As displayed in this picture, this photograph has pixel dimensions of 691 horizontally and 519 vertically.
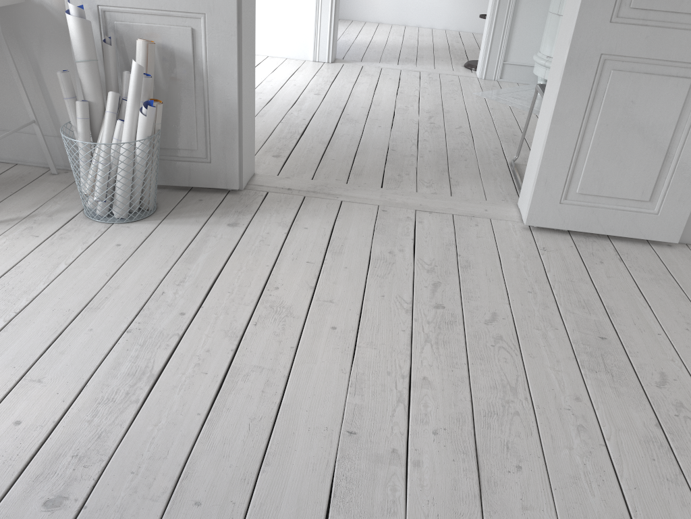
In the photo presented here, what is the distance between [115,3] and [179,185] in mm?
782

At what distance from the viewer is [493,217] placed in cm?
276

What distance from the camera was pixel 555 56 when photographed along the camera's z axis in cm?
254

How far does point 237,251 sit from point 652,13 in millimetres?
1780

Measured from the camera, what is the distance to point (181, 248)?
229 cm

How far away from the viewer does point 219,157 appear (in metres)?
2.67

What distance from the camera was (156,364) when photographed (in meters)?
1.70

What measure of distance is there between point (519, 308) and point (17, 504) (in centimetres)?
159

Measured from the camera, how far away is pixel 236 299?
6.63 ft

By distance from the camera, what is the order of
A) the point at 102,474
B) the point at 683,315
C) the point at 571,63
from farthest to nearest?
the point at 571,63, the point at 683,315, the point at 102,474

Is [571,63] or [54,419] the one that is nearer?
[54,419]

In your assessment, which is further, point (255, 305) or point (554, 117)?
point (554, 117)

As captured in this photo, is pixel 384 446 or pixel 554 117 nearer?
pixel 384 446

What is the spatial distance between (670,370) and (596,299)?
1.32 feet

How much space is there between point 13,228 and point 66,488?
4.44 feet

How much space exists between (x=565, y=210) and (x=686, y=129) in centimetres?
55

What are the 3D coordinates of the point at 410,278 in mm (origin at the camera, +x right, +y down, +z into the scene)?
(243, 79, 2229)

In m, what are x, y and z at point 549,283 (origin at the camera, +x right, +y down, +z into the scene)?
(0.78, 0.10, 2.29)

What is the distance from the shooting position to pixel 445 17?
25.3 ft

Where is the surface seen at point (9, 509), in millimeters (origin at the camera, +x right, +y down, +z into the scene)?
(-714, 533, 1270)

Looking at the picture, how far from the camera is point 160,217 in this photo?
8.19 ft

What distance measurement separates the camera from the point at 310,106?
163 inches

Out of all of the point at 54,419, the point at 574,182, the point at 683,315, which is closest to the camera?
the point at 54,419
